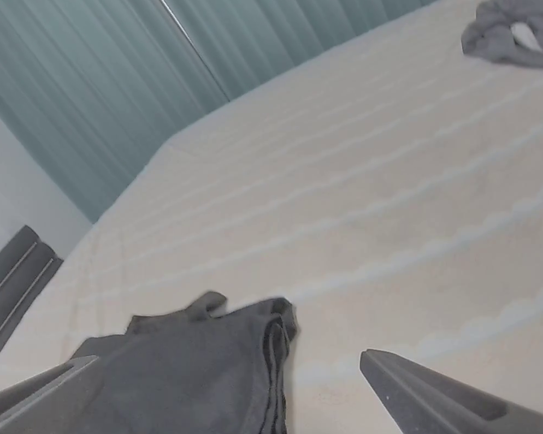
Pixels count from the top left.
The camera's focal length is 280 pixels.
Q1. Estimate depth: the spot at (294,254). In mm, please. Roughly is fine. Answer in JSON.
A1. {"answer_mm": 292}

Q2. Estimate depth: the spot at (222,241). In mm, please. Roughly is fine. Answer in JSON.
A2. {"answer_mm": 376}

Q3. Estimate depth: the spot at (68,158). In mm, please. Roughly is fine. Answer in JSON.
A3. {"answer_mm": 1837}

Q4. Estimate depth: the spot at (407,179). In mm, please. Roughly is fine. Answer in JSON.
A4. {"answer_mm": 293}

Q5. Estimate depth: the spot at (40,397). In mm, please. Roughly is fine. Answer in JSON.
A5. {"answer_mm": 51}

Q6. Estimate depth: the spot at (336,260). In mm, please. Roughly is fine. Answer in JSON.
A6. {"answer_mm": 259}

